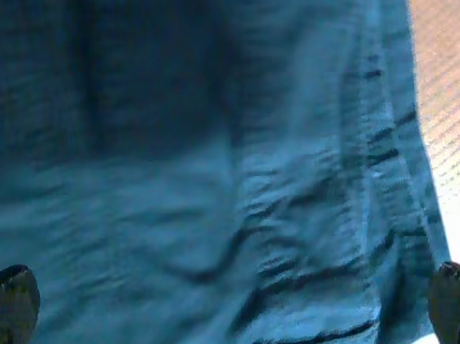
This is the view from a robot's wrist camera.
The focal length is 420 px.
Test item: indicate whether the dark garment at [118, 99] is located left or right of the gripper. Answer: left
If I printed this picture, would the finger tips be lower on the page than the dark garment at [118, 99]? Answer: yes
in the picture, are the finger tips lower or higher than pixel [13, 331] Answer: higher
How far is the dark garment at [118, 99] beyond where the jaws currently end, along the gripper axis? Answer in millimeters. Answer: 88
